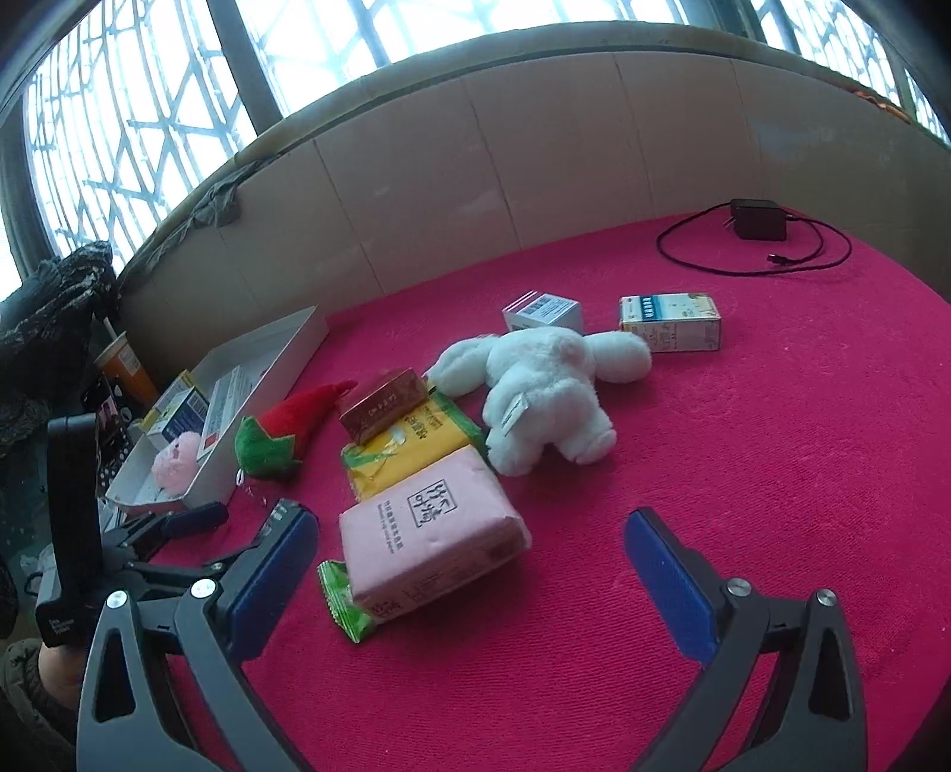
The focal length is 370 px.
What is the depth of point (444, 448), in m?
0.185
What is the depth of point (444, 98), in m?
0.322
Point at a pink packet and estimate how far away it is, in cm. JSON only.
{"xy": [431, 531], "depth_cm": 13.0}
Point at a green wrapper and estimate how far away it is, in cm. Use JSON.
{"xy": [345, 606], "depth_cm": 15.3}
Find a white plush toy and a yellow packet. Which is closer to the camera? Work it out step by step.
White plush toy: pixel (544, 398), depth ≈ 15.5 cm
Yellow packet: pixel (410, 445), depth ≈ 19.1 cm
Comparison: 15.5 < 19.1
Closer to the camera: white plush toy
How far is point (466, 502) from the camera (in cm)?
13.5
